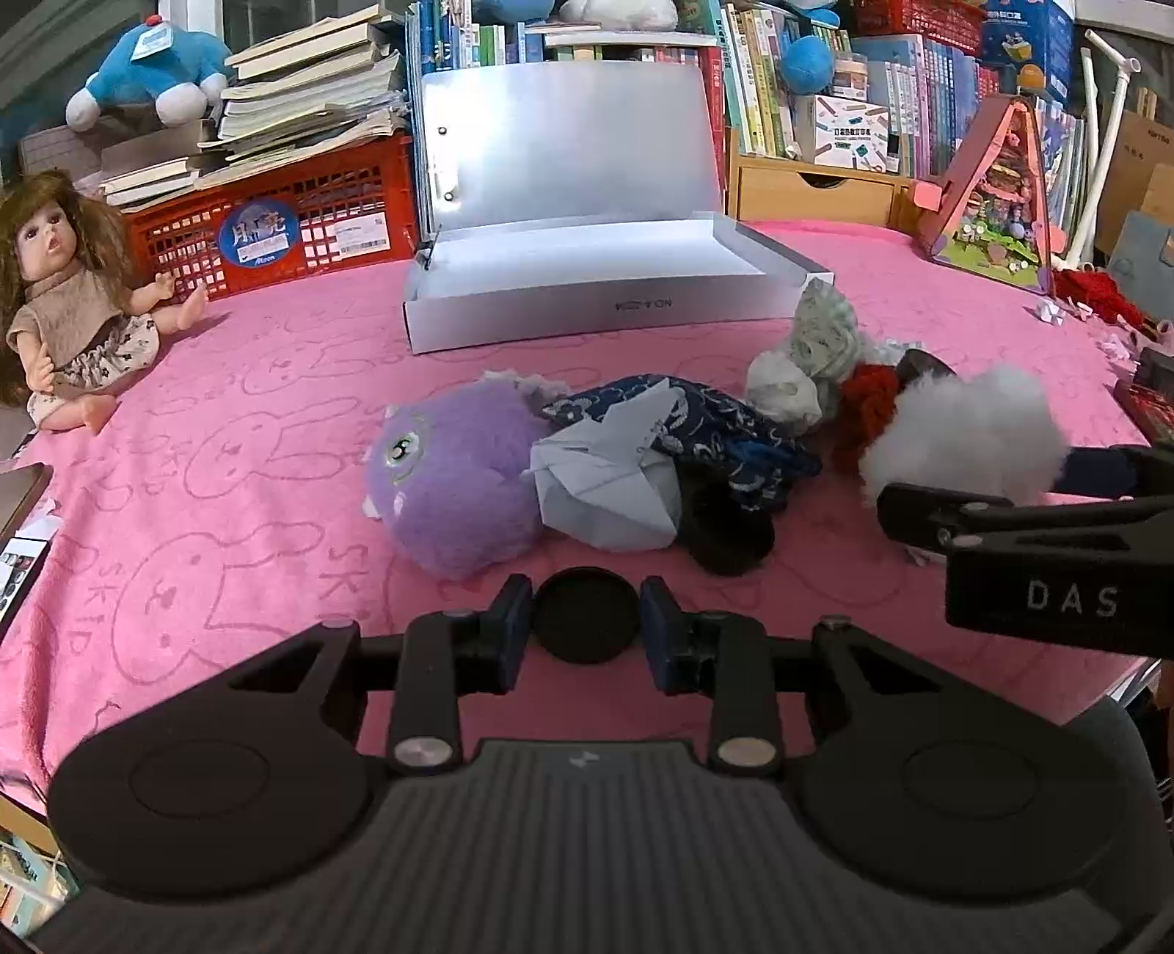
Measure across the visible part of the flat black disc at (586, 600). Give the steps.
Real size: about 3.0 cm
Edges: (586, 566), (586, 665)
Apparent size = 665 - 566 = 99 px
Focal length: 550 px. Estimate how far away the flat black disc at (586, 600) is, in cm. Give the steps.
Depth = focal length * real size / apparent size = 550 * 3.0 / 99 = 16.7 cm
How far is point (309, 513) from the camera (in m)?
0.213
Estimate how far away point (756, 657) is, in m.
0.085
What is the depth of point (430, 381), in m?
0.302
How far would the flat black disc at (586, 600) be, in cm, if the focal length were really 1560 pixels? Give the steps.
Depth = focal length * real size / apparent size = 1560 * 3.0 / 99 = 47.3 cm
